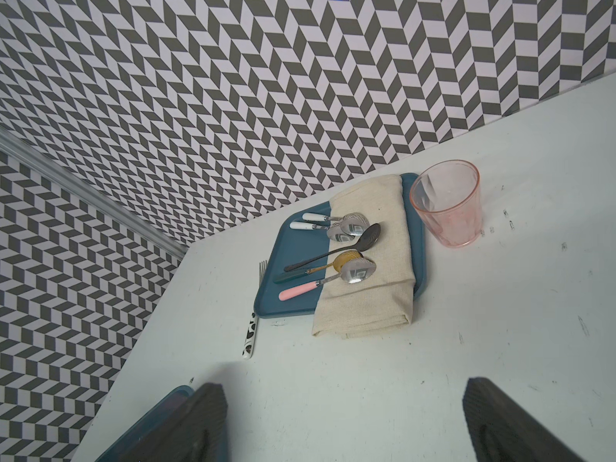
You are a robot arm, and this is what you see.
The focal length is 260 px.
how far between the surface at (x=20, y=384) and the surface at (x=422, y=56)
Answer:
I get 0.962 metres.
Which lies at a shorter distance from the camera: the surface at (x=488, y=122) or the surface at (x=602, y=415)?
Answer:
Pretty sure it's the surface at (x=602, y=415).
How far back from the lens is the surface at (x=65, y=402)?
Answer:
0.604 metres from the camera.
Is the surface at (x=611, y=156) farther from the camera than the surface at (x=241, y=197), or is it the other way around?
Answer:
The more distant is the surface at (x=241, y=197).
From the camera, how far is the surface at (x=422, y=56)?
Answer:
The surface at (x=422, y=56) sits about 0.383 metres away.
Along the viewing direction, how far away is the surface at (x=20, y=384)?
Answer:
Somewhere near 0.564 metres.
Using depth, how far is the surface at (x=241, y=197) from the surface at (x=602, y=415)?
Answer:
It comes to 0.673 metres.
